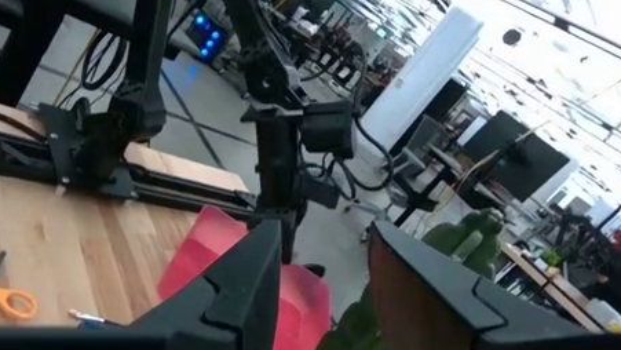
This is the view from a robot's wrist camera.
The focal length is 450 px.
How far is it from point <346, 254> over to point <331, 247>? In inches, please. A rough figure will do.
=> I'd say 6 in.
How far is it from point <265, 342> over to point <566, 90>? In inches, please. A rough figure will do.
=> I'd say 210 in.
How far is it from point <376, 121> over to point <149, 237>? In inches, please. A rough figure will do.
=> I'd say 190 in.
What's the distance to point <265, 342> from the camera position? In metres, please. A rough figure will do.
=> 0.08 m.
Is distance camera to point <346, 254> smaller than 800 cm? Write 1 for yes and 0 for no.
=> 1
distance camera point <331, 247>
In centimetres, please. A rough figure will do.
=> It's 338 cm away.
